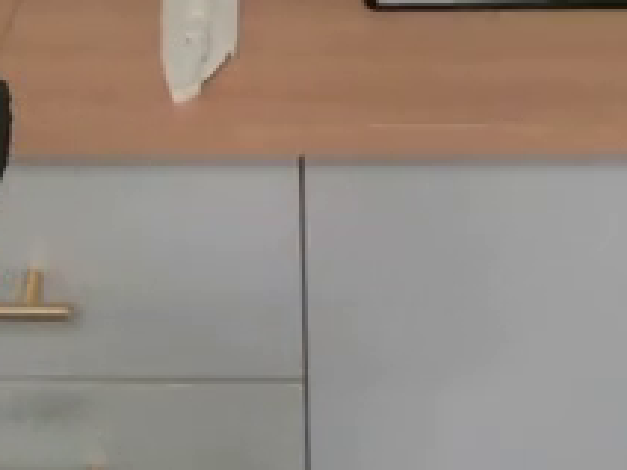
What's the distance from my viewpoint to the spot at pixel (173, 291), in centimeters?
59.5 centimetres
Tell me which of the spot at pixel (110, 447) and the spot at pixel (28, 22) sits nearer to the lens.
The spot at pixel (28, 22)
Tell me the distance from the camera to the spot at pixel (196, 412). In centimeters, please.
71.6 centimetres
